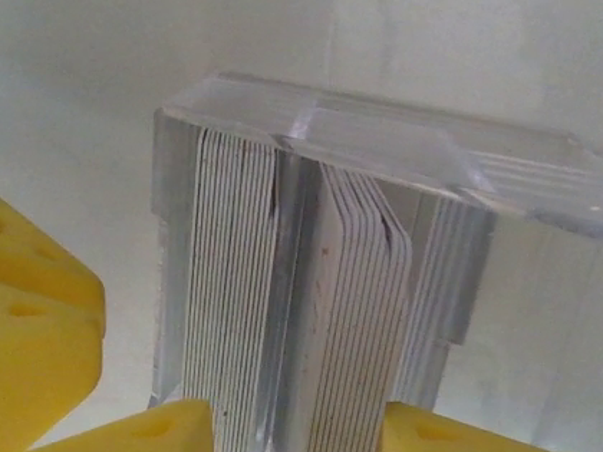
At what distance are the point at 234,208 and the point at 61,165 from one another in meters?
0.11

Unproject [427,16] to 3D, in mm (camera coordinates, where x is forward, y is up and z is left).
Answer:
(127, 47, -28)

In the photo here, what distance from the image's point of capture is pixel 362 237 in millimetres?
81

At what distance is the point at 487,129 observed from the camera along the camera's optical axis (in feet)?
0.42

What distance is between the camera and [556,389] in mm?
138

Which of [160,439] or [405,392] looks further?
[405,392]

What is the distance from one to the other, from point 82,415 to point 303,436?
0.520 feet

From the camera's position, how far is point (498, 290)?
0.450 ft

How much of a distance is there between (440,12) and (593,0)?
0.03 meters

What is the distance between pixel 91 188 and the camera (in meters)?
0.18

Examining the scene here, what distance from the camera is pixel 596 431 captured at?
137mm

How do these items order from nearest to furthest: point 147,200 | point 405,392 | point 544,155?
point 544,155, point 405,392, point 147,200

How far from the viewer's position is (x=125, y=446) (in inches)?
2.85

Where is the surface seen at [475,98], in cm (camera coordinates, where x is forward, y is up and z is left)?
(12.8, 2.9, -3.9)

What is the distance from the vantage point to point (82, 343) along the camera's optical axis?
9.7 centimetres

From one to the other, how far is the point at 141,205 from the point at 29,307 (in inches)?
3.44

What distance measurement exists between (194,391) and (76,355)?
27mm

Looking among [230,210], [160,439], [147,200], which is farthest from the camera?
[147,200]

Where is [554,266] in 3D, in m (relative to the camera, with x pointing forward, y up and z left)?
(0.131, -0.009, -0.058)

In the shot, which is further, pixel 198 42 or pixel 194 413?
pixel 198 42

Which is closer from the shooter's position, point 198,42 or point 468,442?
point 468,442

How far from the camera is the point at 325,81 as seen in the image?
142 mm

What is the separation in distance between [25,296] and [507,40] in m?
0.11
